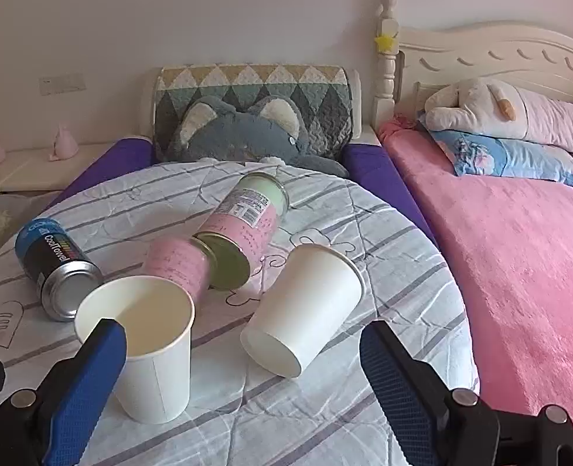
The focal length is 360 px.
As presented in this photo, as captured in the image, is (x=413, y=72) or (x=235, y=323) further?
(x=413, y=72)

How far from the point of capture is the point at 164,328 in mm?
216

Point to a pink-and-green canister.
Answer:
(245, 228)

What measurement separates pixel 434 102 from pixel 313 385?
1.172 metres

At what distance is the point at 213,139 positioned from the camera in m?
1.040

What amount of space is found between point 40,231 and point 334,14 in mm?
1231

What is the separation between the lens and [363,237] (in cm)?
43.0

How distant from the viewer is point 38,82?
123.6 centimetres

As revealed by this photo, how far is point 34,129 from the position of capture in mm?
1351

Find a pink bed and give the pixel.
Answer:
(569, 287)

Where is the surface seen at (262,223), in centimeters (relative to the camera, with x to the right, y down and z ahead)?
(-2.4, -0.9, 35.7)

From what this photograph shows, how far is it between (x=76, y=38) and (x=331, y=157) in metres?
1.146

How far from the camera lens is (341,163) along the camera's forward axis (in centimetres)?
109.1

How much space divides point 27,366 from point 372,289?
1.083 feet

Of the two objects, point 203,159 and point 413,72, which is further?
point 413,72

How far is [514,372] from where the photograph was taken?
1.430ft

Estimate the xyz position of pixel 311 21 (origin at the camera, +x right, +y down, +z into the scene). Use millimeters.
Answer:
(111, -766, 1157)

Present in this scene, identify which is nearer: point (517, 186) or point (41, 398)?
point (41, 398)

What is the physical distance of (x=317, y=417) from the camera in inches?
9.12
